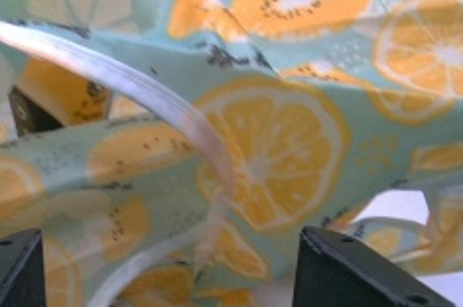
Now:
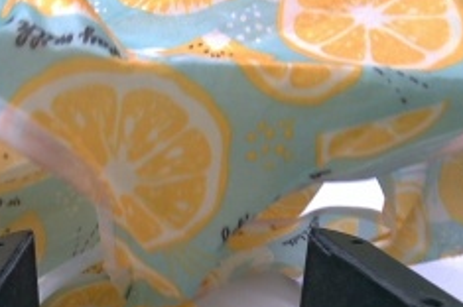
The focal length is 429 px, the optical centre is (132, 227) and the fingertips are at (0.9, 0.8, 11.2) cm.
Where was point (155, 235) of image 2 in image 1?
[269, 219]
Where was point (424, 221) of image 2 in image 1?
out of view
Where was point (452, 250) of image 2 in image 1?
out of view
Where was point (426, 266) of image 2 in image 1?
[462, 275]
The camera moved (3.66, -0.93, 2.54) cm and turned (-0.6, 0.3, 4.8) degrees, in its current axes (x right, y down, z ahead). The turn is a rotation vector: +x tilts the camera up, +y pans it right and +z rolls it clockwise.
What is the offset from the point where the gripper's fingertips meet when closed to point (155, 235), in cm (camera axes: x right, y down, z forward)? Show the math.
Same point in image 1: (269, 219)
Lens distortion: small
Corrected for the turn = (269, 219) rotated by (0.6, -0.3, -4.8) degrees = (265, 203)
Parallax in x = 265 - 155 = 110 px
Pixels from centre = 265 - 132 = 133 px
Depth = (focal length * move right - pixels from centre * move ahead) / parallax = (429 * 3.66 - 133 * 2.54) / 110 = (1570.14 - 337.82) / 110 = 1232.32 / 110 = 11.2 cm
Right of the camera = (x - centre x) * depth / focal length = (155 - 132) * 11.2 / 429 = 0.6 cm
Down from the camera = (y - centre y) * depth / focal length = (235 - 227) * 11.2 / 429 = 0.2 cm
Offset = (right, down, depth) - fingertips = (0.6, 0.2, 11.2) - (0.9, 0.8, 11.2) = (-0.3, -0.6, 0.0) cm
If I closed now, would that point be between the fingertips? yes
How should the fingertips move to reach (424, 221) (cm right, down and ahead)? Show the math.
Same point in image 1: out of view, so can't triangulate
Depth by eye ~ 18.1 cm
Right of the camera ~ 12.5 cm
Down from the camera ~ -0.3 cm
Offset = (right, down, depth) - fingertips = (12.5, -0.3, 18.1) - (0.9, 0.8, 11.2) = (11.6, -1.1, 6.9) cm
If I closed now, would that point be between the fingertips? no
